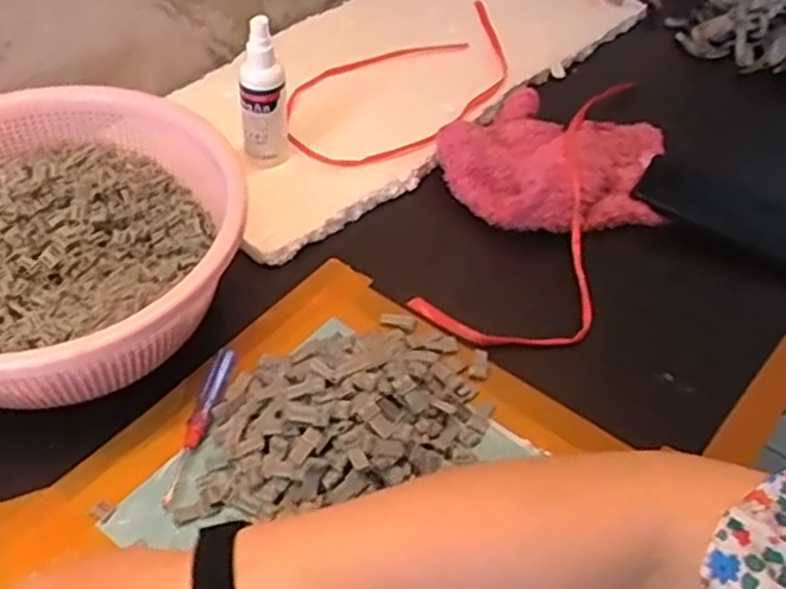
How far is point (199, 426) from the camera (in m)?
0.513
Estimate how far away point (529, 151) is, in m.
0.624
